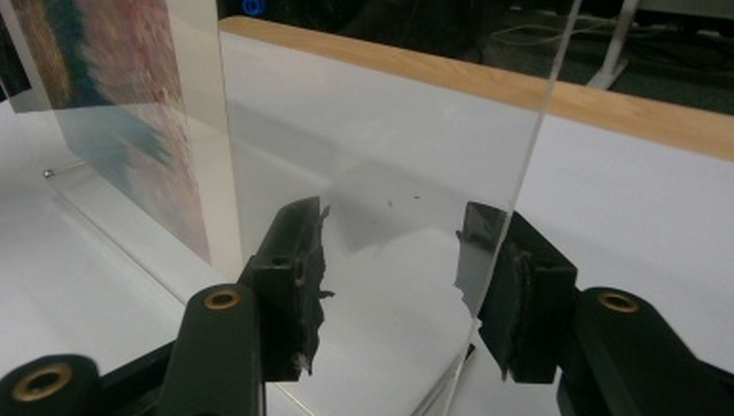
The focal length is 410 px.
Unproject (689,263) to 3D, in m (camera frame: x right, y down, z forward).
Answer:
(0.169, 0.029, 0.220)

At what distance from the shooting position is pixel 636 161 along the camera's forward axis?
11.07 inches

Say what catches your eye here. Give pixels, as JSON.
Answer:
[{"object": "clear sheet", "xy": [407, 148]}]

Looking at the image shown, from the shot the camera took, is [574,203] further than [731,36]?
No

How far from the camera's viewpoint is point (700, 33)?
69.09 inches

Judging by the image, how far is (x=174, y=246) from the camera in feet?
0.857

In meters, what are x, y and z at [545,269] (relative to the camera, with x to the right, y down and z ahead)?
(0.032, 0.011, 0.075)

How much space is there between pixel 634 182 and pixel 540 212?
69mm

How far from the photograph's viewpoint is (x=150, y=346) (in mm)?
211

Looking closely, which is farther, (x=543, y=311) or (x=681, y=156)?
(x=681, y=156)

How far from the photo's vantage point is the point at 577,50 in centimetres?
176.1

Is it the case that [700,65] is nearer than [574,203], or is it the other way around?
[574,203]

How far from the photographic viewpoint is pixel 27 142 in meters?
0.373

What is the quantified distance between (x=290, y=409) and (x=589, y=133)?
0.903 feet

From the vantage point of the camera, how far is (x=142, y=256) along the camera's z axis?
0.847ft

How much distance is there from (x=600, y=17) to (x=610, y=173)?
1.964 m

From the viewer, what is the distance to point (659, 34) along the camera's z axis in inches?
69.97

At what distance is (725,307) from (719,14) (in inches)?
64.90
